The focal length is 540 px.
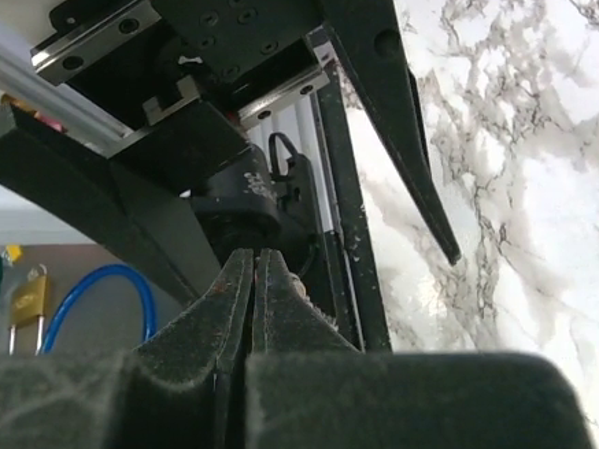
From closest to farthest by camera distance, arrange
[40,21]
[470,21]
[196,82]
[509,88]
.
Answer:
1. [40,21]
2. [196,82]
3. [509,88]
4. [470,21]

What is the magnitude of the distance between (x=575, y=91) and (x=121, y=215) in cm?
36.9

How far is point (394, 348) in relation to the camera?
40.9cm

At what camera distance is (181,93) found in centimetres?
18.4

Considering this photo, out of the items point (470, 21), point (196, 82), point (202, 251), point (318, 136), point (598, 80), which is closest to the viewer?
point (196, 82)

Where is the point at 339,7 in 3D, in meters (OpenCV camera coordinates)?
(0.011, -0.058, 0.141)

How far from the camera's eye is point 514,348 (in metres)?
0.36

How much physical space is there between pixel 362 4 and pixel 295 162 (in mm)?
374

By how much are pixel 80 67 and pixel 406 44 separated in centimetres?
41.4

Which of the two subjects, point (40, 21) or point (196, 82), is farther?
point (196, 82)

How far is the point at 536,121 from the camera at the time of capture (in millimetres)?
412

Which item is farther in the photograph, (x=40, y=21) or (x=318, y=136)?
(x=318, y=136)

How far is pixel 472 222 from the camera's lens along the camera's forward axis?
0.41m

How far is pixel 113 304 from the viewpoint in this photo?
1.941 feet

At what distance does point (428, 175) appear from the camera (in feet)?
0.56

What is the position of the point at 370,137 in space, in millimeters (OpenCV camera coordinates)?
(65, -80, 492)

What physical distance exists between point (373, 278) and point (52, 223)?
9.71 inches

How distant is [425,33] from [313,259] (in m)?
0.24

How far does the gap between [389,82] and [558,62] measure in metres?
0.33

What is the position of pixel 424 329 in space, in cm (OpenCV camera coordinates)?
(9.1, 7.6, 40.2)

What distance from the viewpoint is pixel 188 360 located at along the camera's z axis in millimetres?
76

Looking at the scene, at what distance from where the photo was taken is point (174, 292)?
184mm

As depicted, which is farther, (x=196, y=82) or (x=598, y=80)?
(x=598, y=80)
